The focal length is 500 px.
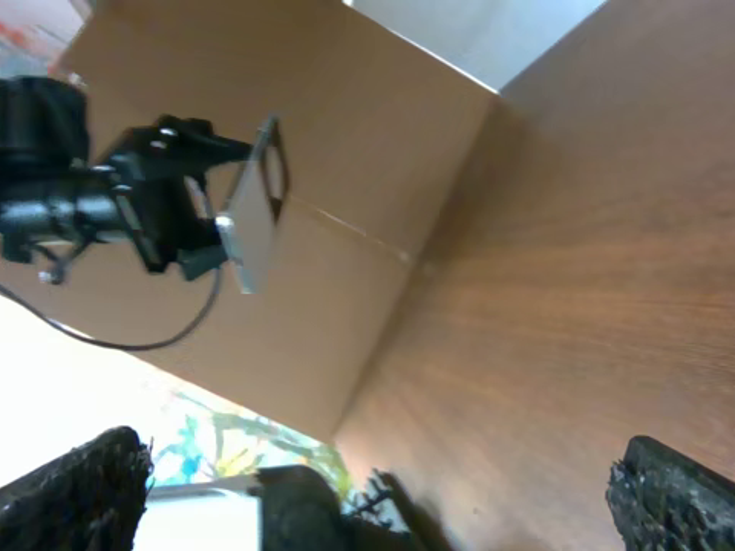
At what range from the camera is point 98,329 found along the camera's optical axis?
36.82 inches

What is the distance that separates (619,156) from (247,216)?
36.7cm

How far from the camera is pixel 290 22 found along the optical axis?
39.65 inches

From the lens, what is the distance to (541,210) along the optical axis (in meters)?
0.589

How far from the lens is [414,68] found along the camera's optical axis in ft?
3.438

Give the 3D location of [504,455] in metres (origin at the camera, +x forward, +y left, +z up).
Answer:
(0.425, -0.119, -0.156)

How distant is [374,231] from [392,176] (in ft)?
0.400

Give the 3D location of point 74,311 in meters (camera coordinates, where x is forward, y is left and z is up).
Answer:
(0.931, 0.539, -0.066)

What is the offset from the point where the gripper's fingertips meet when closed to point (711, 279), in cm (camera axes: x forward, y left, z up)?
(21.2, -21.6, 3.2)

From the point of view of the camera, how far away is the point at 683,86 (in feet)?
1.426

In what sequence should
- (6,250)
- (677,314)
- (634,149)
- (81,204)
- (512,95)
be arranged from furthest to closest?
(512,95) → (634,149) → (6,250) → (81,204) → (677,314)

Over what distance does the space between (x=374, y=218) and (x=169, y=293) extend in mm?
423

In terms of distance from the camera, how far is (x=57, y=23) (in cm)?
244.5

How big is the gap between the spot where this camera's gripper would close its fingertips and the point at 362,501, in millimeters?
571

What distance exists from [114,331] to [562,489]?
85.2 cm

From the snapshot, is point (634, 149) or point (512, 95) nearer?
point (634, 149)

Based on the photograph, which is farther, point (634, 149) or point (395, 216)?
point (395, 216)

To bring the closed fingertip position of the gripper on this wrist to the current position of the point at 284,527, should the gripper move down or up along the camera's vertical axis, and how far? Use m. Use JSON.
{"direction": "down", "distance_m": 0.157}

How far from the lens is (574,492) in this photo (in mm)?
331

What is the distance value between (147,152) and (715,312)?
1.253 feet

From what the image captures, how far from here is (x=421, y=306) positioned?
0.849 metres

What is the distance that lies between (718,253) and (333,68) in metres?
0.869

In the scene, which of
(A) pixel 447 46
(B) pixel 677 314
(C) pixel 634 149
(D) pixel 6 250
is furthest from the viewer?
(A) pixel 447 46

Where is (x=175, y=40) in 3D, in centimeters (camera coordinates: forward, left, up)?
(96.7, 37.0, 45.4)

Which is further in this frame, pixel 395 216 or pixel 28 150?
pixel 395 216

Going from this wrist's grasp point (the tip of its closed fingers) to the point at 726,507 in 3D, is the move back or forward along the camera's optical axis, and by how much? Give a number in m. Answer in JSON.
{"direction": "back", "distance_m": 0.030}

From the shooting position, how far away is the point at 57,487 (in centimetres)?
7.2
